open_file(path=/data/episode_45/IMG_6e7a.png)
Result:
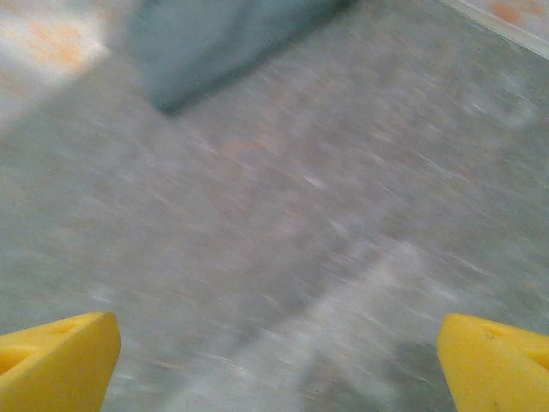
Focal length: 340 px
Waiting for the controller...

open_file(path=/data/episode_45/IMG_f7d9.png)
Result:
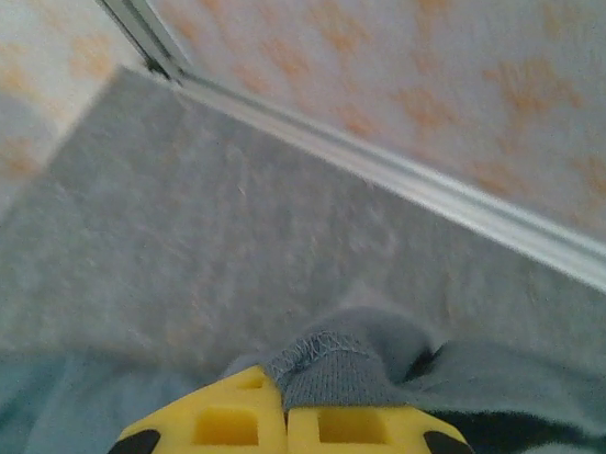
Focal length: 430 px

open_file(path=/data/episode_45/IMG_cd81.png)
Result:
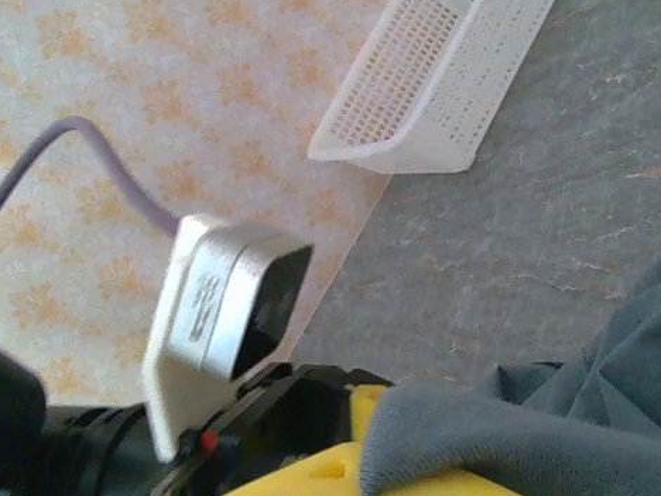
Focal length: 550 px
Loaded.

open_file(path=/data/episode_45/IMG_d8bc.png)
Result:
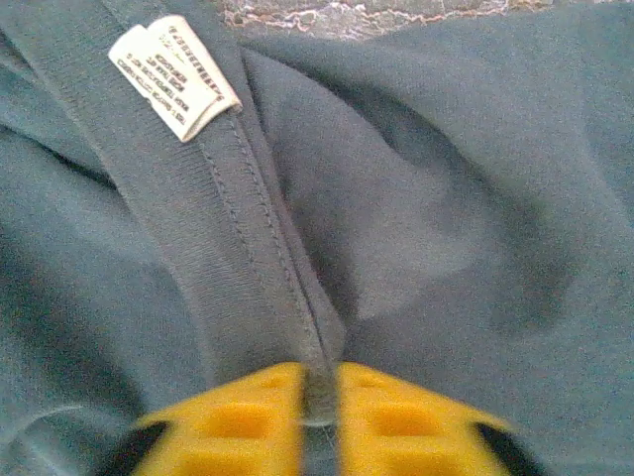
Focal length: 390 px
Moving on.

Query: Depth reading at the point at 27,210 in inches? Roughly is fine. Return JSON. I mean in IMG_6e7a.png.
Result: {"answer_in": 13}
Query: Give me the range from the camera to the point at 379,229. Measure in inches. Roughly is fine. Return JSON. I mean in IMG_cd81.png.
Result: {"answer_in": 27}
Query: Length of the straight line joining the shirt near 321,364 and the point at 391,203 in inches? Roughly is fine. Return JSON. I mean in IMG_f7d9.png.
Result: {"answer_in": 11}
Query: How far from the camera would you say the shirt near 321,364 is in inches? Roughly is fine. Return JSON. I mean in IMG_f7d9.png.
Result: {"answer_in": 3}
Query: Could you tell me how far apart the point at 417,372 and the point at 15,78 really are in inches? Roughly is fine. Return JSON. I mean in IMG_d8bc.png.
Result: {"answer_in": 5}
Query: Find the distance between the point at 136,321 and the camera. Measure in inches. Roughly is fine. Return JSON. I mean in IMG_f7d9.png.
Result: {"answer_in": 15}
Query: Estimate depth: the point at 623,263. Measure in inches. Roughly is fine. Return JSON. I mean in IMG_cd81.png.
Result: {"answer_in": 15}
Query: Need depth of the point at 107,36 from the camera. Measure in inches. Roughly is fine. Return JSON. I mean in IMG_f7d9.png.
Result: {"answer_in": 19}
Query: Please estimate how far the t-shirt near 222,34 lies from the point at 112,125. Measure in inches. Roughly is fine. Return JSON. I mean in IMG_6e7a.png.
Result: {"answer_in": 6}
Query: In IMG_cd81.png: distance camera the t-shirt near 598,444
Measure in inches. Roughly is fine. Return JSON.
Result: {"answer_in": 3}
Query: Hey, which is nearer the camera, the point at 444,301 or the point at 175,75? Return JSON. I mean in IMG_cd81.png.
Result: {"answer": "point at 444,301"}
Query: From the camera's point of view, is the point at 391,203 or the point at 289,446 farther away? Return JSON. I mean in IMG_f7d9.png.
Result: {"answer": "point at 391,203"}
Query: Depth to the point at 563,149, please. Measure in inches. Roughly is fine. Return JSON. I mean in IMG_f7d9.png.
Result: {"answer_in": 12}
